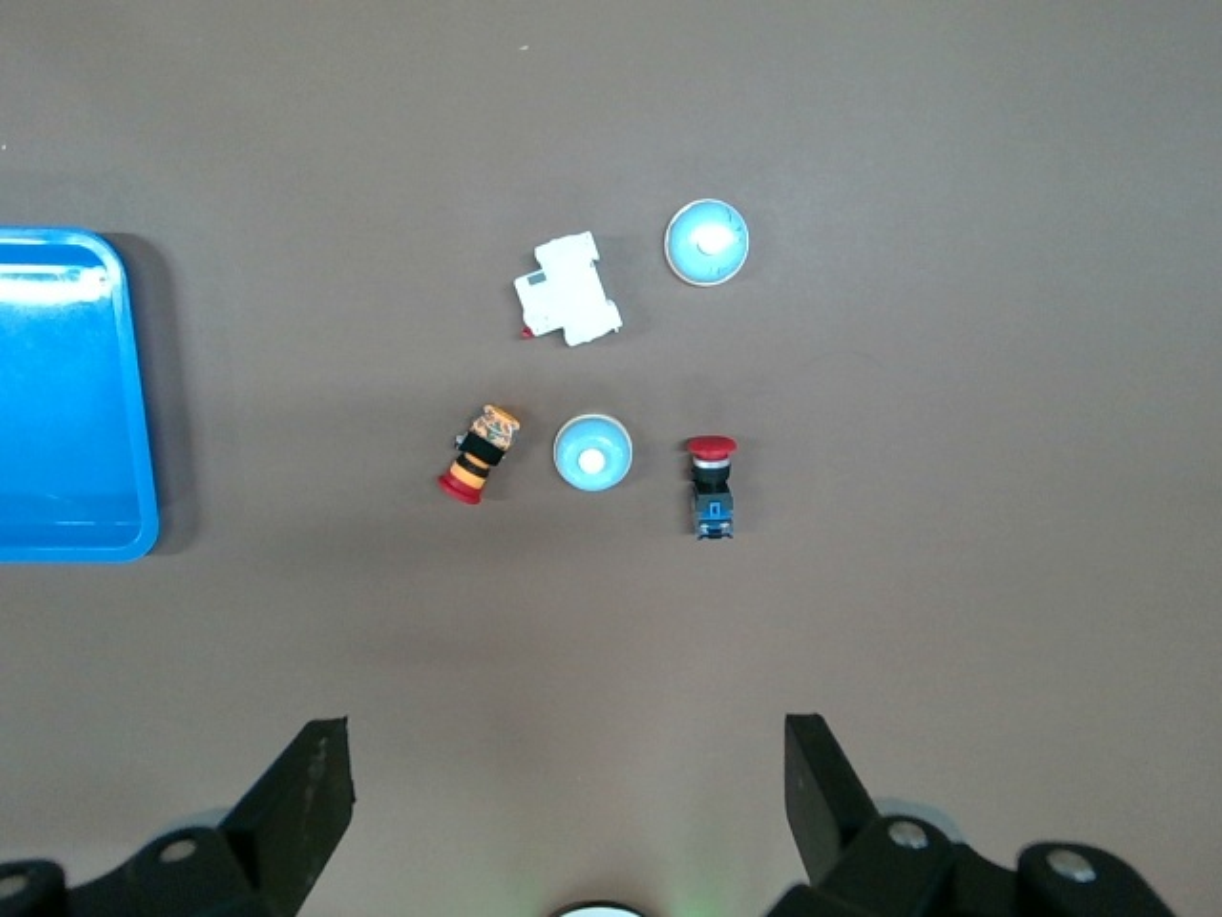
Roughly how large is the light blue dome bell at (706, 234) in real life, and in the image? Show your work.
Real span ≈ 6.2 cm
Opposite edges: (706, 199), (706, 285)
Span in the image = 285 - 199 = 86 px
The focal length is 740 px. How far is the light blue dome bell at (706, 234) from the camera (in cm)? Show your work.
Distance = focal length · real span / span in the image = 740 · 6.2 / 86 = 53.3 cm
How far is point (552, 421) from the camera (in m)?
0.607
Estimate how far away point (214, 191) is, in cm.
56.7
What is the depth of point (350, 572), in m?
0.636
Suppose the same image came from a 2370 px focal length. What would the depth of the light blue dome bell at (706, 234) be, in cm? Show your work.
Distance = focal length · real span / span in the image = 2370 · 6.2 / 86 = 170.9 cm
